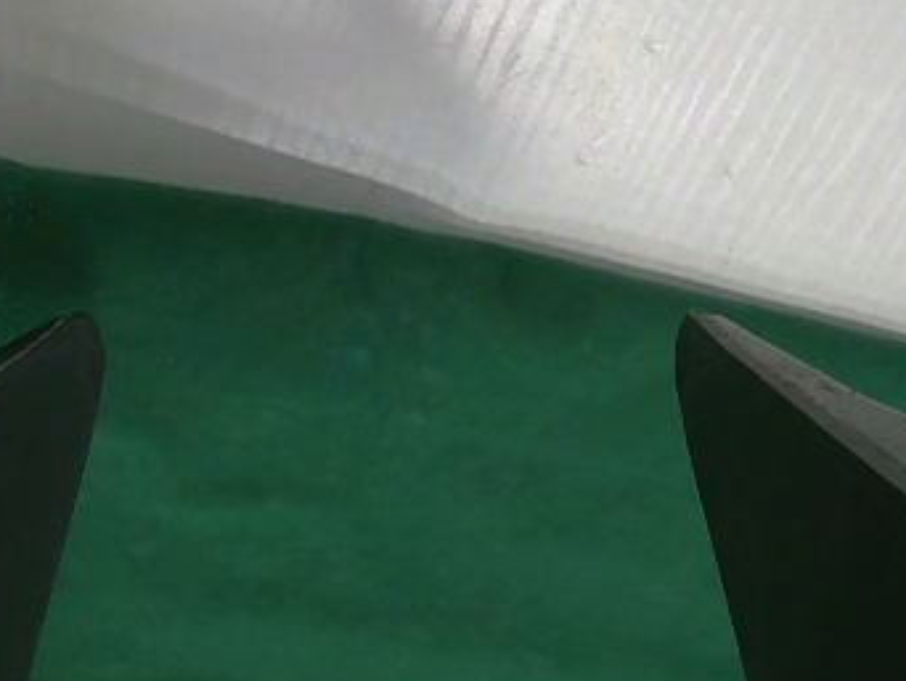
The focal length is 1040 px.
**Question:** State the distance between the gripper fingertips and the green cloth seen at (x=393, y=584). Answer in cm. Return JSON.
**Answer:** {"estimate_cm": 9}

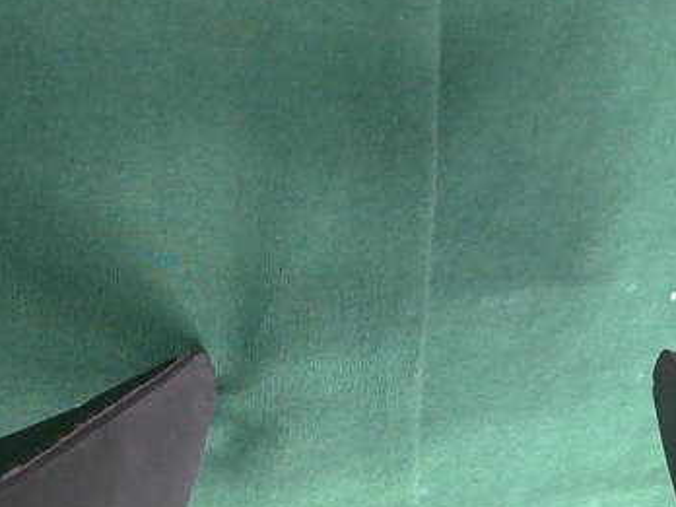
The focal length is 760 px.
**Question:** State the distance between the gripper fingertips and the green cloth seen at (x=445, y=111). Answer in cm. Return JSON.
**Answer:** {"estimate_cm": 5}

